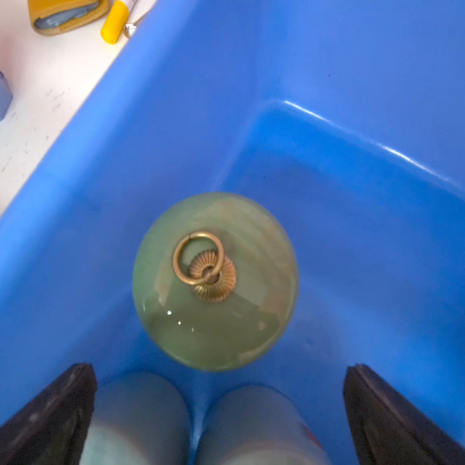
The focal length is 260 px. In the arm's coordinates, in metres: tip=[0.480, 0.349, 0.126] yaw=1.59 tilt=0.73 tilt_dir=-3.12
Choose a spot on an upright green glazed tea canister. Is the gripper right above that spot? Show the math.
Upright green glazed tea canister: pixel (218, 334)
Where the gripper would land: (226, 368)
Error right in the image ≈ -0.004 m
Error up in the image ≈ 0.013 m
Image right, in the arm's axes = (cos(yaw), sin(yaw)) = (cos(1.59), sin(1.59)) = (-0.019, 1.000)
Image up, in the arm's axes = (-sin(yaw), cos(yaw)) = (-1.000, -0.019)
Move = error right * image right + error up * image up = -0.004 * (-0.019, 1.000) + 0.013 * (-1.000, -0.019) = (-0.013, -0.004) m
New position = tip + move = (0.480, 0.349) + (-0.013, -0.004) = (0.467, 0.345) m
Length of the move = sqrt((-0.013)^2 + (-0.004)^2) = 0.014 m
Lined up (within 0.02 m)? 0.014 < 0.02, so yes
